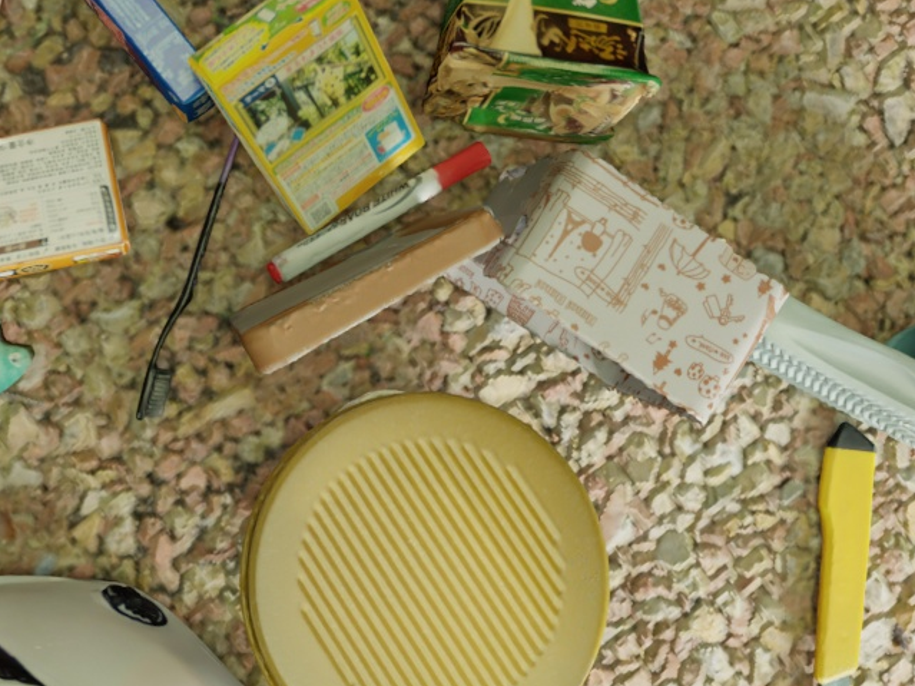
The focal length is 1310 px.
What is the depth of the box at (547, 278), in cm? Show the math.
Endpoints: (233, 313), (742, 366)
True size ≈ 26.5 cm
Size in the image = √((742 − 233)² + (366 − 313)²) = 512 px
Depth = focal length × true size ÷ size in the image = 1310 × 26.5 ÷ 512 = 67.8 cm
